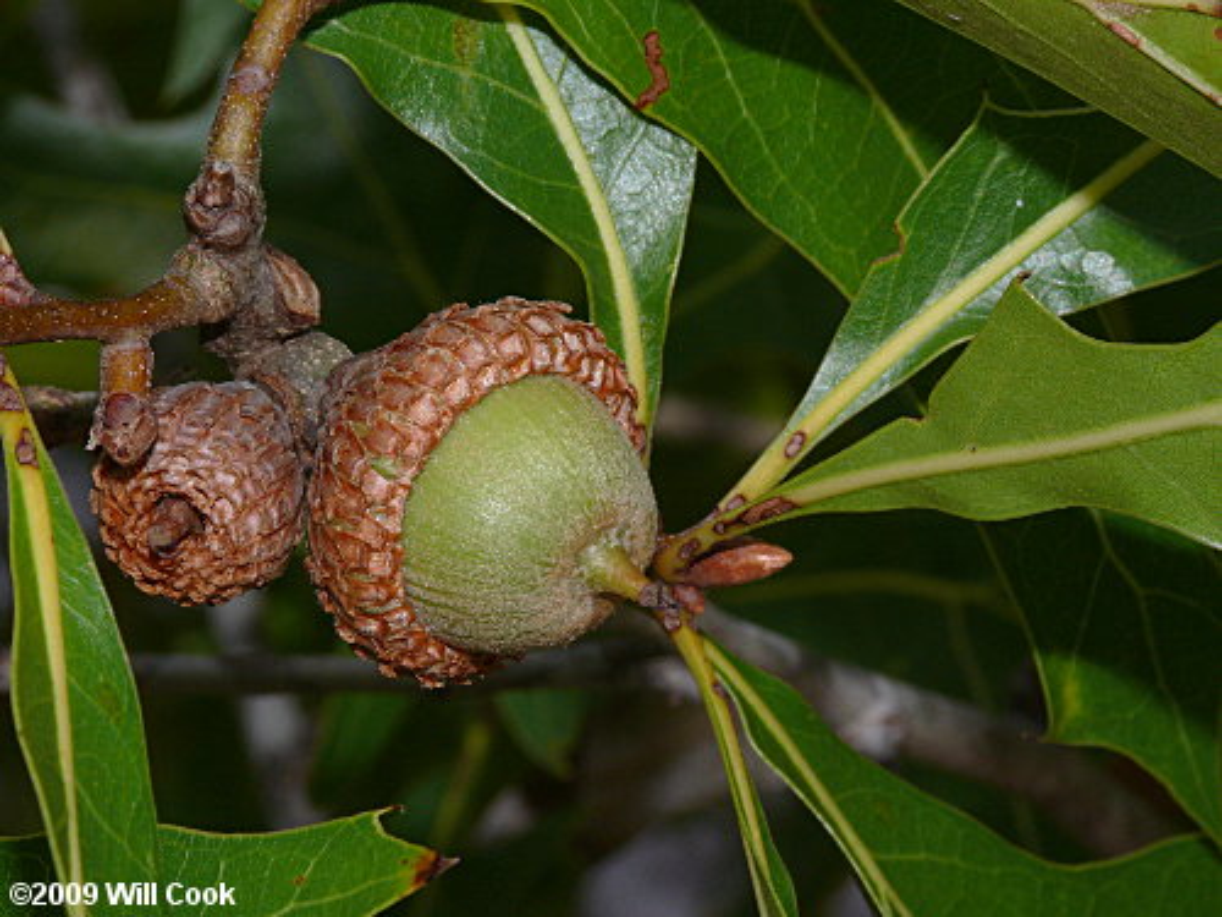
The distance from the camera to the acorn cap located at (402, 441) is 0.107 m.
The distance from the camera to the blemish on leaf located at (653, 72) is 0.115 m.
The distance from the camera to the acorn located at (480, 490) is 0.106 m.
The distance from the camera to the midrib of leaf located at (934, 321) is 0.115 m.
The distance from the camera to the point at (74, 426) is 0.116 m.
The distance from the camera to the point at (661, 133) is 0.119 m.
